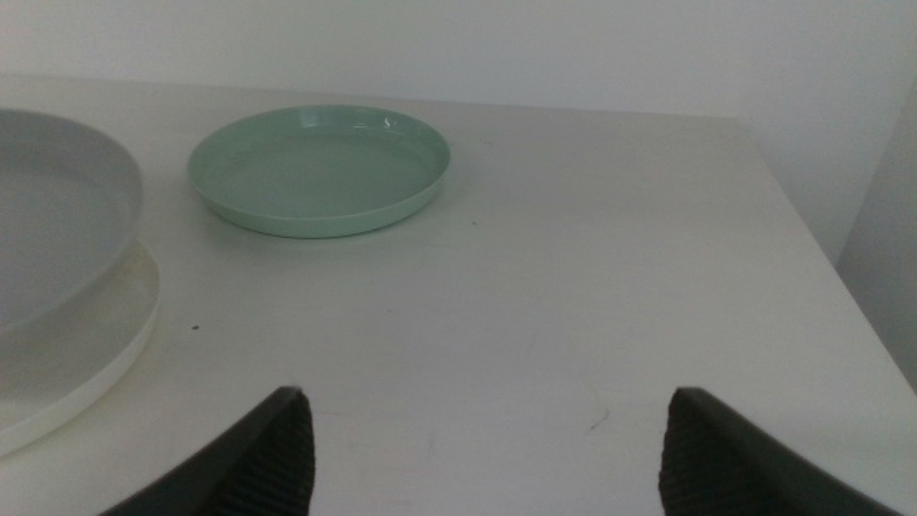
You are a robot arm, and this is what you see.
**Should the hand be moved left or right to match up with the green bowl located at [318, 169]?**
left

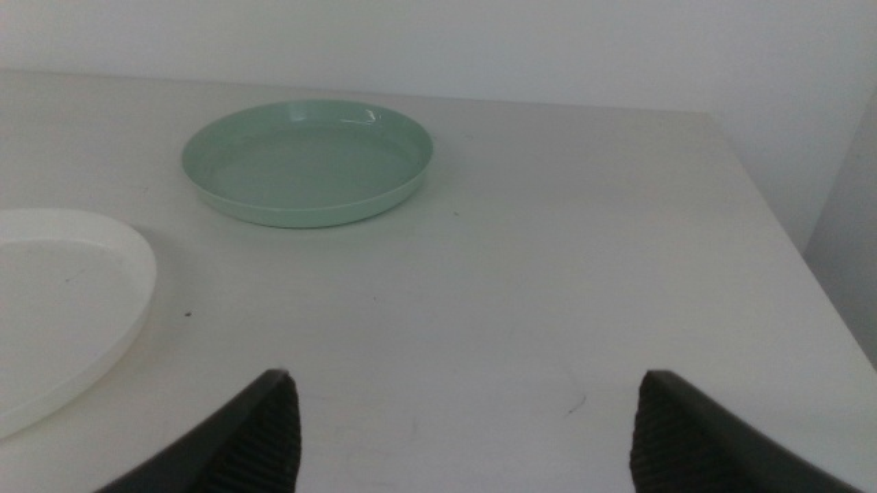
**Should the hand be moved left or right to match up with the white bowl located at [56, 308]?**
left

